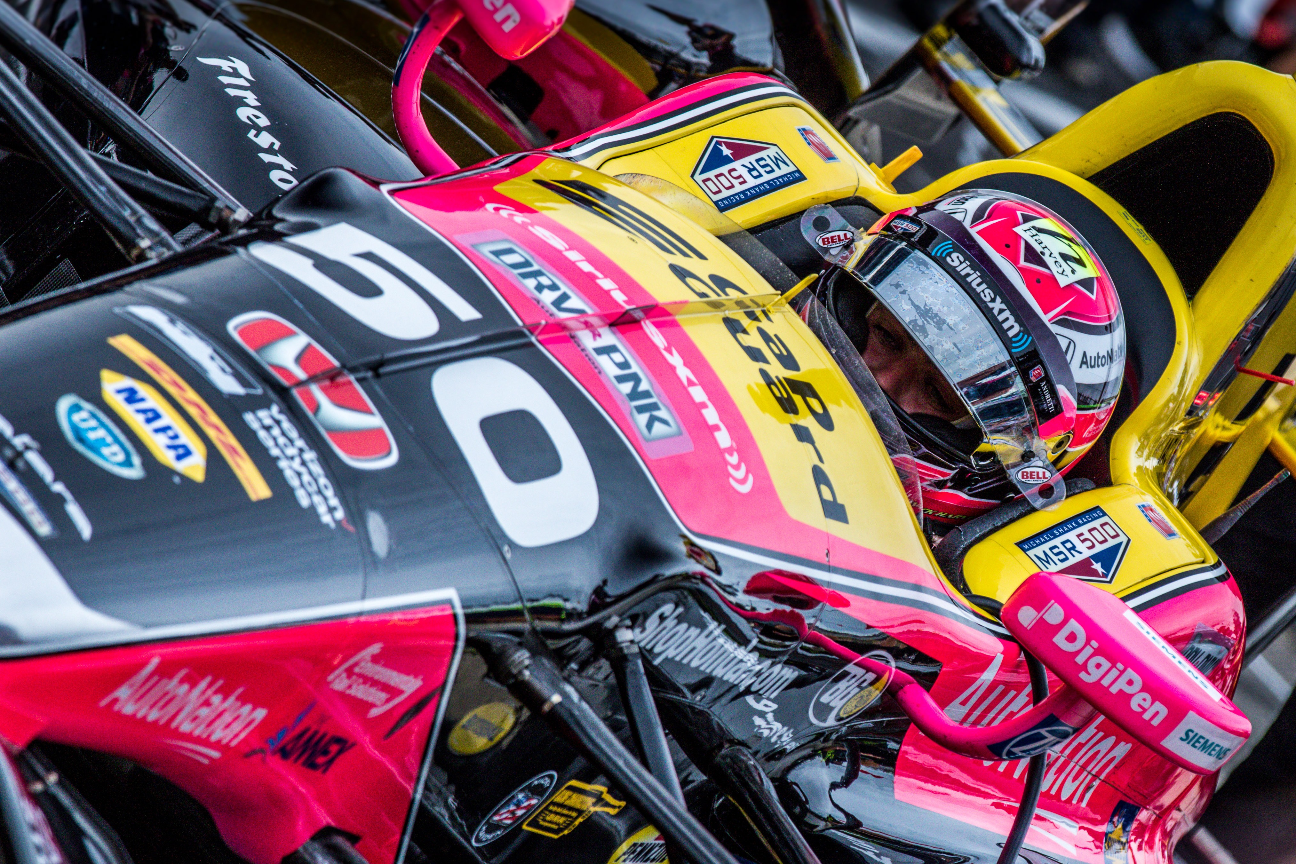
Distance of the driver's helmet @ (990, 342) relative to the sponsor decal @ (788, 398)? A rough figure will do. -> 1 foot
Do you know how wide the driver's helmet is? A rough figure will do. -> 1 foot
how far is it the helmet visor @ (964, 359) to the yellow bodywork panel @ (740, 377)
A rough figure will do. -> 1 foot
